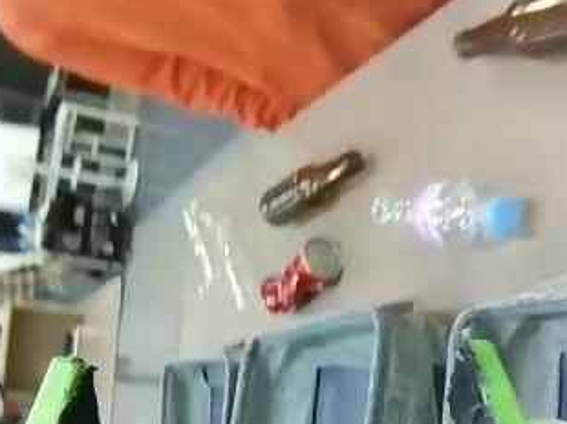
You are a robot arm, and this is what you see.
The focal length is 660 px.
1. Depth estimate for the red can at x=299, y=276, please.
about 30.0 in
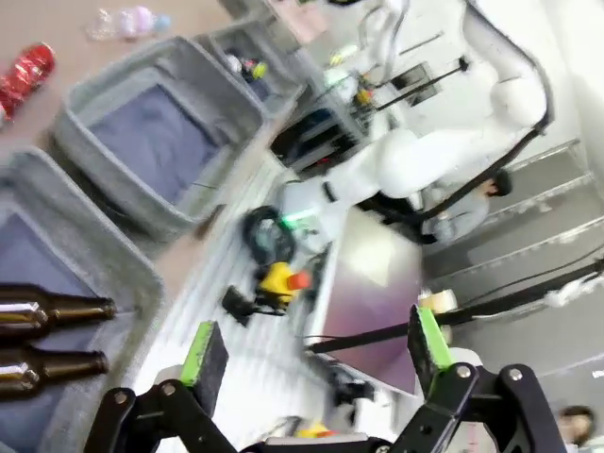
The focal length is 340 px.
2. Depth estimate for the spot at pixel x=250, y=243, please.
about 30.6 in
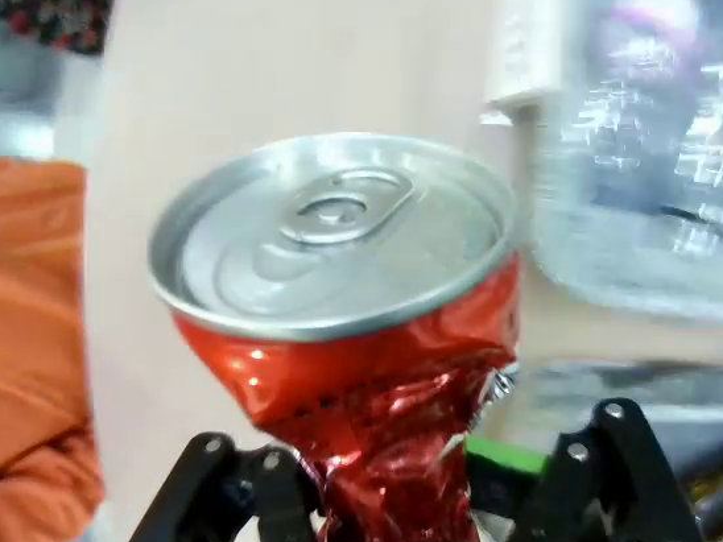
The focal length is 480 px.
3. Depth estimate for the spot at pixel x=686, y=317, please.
about 9.9 in
